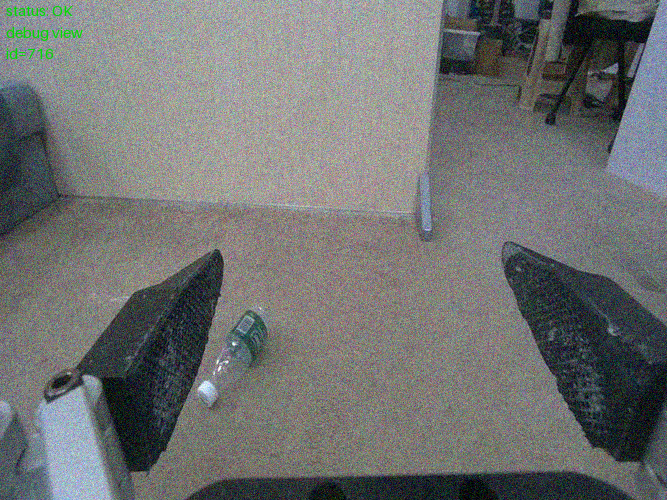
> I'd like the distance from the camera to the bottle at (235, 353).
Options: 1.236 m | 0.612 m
0.612 m
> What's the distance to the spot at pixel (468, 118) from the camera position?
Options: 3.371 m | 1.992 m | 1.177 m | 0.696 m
1.992 m
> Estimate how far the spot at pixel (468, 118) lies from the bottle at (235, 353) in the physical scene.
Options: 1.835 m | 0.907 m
1.835 m
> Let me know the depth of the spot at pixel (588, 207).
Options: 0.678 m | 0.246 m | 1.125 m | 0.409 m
1.125 m
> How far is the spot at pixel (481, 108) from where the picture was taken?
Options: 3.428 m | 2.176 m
2.176 m
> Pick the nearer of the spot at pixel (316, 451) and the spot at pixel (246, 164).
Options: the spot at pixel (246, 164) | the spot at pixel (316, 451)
the spot at pixel (316, 451)
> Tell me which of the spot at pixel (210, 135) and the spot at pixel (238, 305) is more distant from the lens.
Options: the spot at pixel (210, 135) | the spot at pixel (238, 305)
the spot at pixel (210, 135)
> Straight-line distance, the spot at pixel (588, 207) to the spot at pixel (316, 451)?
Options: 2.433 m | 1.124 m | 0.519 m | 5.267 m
1.124 m
